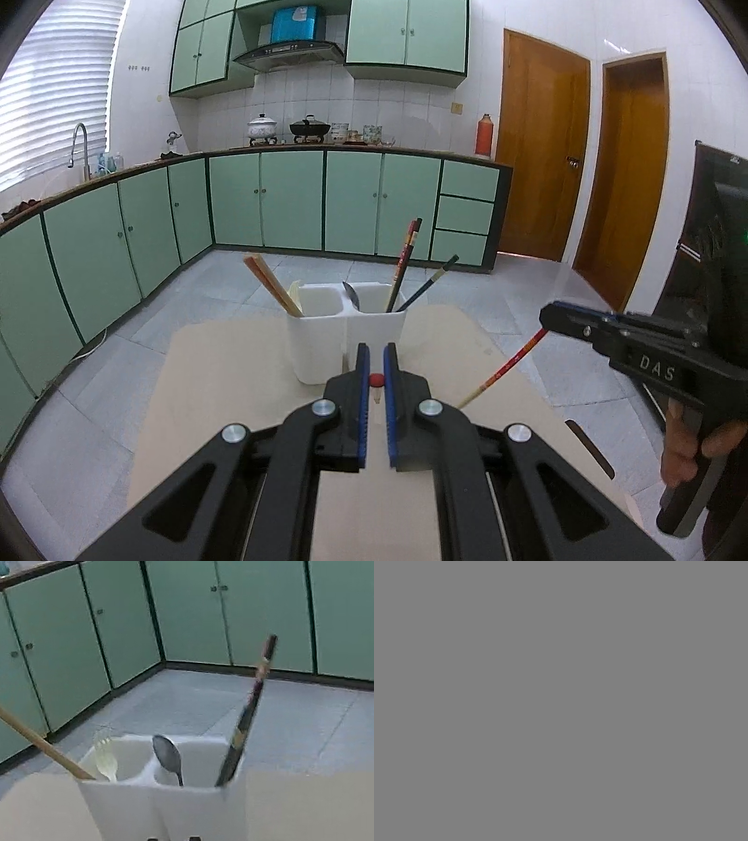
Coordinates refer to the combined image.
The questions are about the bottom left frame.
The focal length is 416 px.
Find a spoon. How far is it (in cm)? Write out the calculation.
Location: (169, 756)
Opposite edges: (154, 737), (182, 774)
Size in the image = √((182 − 154)² + (774 − 737)²) = 46 px
True size ≈ 4.2 cm
Distance = focal length × true size / size in the image = 416 × 4.2 / 46 = 38.0 cm
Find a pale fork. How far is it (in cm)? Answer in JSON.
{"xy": [107, 756], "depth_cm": 40.9}
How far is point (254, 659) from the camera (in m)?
2.059
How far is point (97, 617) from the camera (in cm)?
199.6
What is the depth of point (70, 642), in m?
1.877
